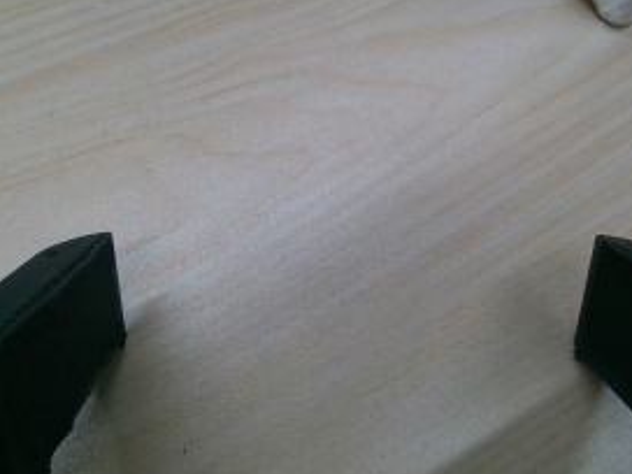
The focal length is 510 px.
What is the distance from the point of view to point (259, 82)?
0.13 m

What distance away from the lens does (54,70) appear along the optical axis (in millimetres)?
131

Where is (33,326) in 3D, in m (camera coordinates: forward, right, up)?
(0.062, -0.035, -0.011)

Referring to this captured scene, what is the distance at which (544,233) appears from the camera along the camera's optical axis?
11.2 cm

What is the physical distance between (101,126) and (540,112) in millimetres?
109

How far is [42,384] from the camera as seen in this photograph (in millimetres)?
64

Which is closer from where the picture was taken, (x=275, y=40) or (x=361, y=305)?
(x=361, y=305)

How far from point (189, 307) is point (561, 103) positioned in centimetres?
10.3

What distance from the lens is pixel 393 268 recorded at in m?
0.11

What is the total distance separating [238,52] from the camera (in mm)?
134

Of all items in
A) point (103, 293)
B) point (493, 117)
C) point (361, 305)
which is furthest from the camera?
point (493, 117)

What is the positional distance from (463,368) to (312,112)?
0.227ft

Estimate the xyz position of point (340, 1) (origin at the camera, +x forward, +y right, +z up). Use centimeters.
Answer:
(14.3, 0.7, 6.7)

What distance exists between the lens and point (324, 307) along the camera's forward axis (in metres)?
0.10

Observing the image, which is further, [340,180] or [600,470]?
[340,180]

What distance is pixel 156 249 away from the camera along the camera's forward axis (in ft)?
0.36

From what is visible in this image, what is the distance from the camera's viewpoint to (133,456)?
0.09m

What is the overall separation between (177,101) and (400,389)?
8.7 centimetres

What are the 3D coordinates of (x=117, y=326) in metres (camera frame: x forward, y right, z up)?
(0.096, -0.038, -0.017)

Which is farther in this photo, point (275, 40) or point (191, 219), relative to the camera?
point (275, 40)

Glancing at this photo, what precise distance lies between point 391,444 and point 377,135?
0.228 feet

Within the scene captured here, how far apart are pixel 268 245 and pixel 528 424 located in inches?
2.45

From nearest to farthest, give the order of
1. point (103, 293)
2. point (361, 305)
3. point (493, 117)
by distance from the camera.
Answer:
point (103, 293) → point (361, 305) → point (493, 117)
